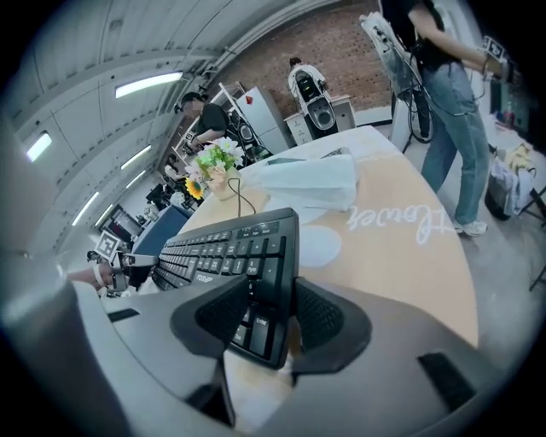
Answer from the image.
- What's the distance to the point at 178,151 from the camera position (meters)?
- 3.723m
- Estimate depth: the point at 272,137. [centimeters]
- 244.6cm
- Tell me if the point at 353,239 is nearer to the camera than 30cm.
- yes
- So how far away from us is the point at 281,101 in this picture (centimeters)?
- 228.3cm
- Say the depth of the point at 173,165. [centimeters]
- 251.1cm
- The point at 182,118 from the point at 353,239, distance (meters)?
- 5.277m
